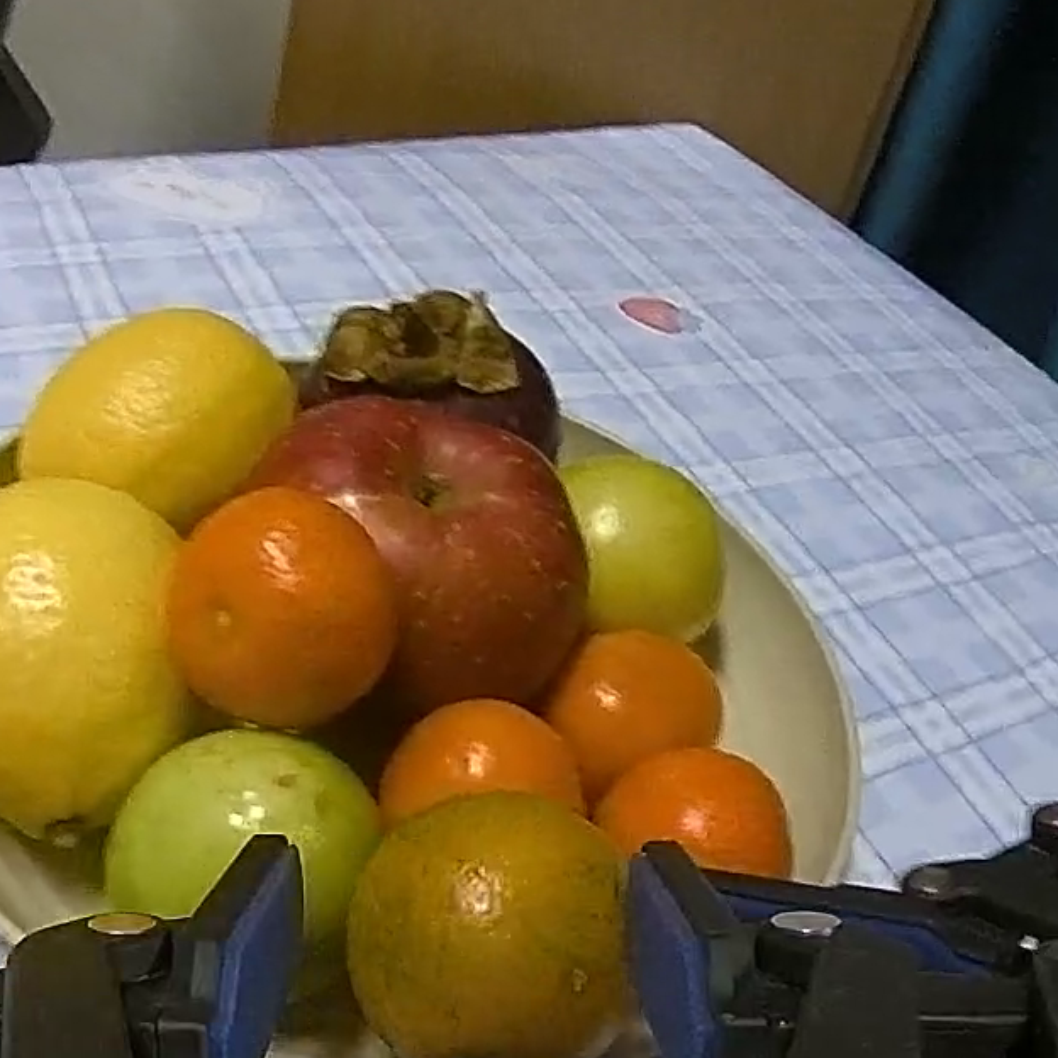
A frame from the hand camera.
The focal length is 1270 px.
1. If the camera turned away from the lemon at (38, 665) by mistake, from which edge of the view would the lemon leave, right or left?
left
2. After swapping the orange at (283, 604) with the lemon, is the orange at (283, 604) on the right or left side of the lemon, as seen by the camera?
left
